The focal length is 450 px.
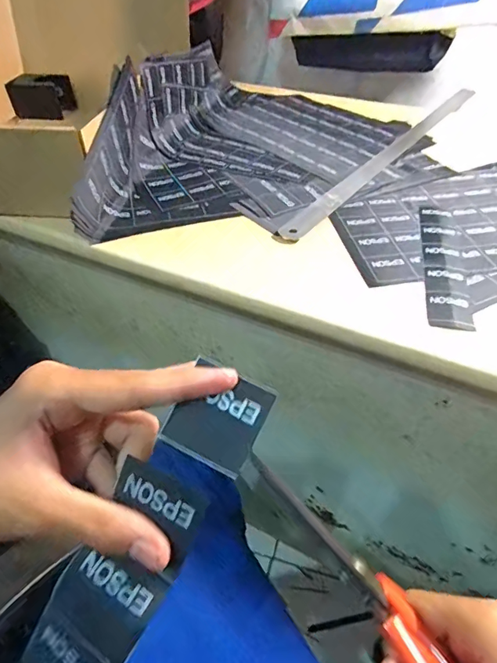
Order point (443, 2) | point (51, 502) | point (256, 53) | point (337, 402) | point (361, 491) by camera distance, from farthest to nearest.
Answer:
1. point (256, 53)
2. point (443, 2)
3. point (361, 491)
4. point (337, 402)
5. point (51, 502)

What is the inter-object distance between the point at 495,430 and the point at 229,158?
0.465 meters

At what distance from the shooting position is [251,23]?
0.888 metres

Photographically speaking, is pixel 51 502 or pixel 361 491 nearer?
pixel 51 502

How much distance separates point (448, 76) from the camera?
83.8 centimetres

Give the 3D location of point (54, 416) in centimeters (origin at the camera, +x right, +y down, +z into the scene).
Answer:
(-8.3, 3.6, 19.2)

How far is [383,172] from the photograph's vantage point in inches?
23.18

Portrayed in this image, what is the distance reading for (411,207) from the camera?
1.736 feet

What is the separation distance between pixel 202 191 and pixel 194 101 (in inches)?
9.64

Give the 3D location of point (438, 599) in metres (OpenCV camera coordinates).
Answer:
(0.097, 0.138, 0.233)

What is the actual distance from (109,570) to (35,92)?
0.792 metres

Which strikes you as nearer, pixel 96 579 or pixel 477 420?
pixel 96 579

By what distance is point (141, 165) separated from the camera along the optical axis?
58.9cm

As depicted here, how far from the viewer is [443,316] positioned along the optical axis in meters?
0.391

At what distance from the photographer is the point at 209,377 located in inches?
7.77

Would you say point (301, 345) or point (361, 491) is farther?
point (361, 491)

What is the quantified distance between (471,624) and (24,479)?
0.217 m

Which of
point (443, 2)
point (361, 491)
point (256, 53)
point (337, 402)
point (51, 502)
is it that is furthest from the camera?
point (256, 53)

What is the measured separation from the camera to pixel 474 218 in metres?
0.511

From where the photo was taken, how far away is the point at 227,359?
533 millimetres

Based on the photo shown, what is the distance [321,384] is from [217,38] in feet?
2.312

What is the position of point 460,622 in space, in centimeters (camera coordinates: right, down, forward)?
(10.3, 14.1, 22.0)

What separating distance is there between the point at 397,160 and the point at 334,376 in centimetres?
34.1
